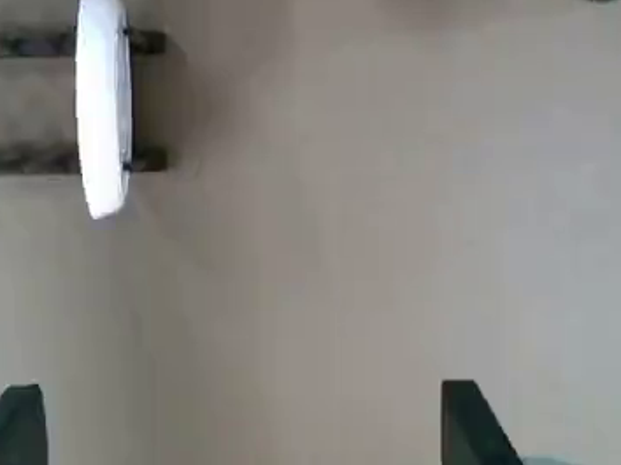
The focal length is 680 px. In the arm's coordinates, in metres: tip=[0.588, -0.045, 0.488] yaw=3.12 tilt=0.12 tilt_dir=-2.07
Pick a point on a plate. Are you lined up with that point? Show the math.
Plate: pixel (100, 99)
Where the gripper would land: (251, 201)
Gap right in the image ≈ -0.098 m
Gap up in the image ≈ 0.085 m
Image right, in the arm's axes = (cos(yaw), sin(yaw)) = (cos(3.12), sin(3.12)) = (-1.000, 0.022)
Image up, in the arm's axes = (-sin(yaw), cos(yaw)) = (-0.022, -1.000)
Move = gap right * image right + gap up * image up = -0.098 * (-1.000, 0.022) + 0.085 * (-0.022, -1.000) = (0.096, -0.087) m
New position = tip + move = (0.588, -0.045) + (0.096, -0.087) = (0.684, -0.132) m
Length of the move = sqrt(0.096^2 + (-0.087)^2) = 0.130 m
Lined up (within 0.02 m)? 0.130 >= 0.02, so no
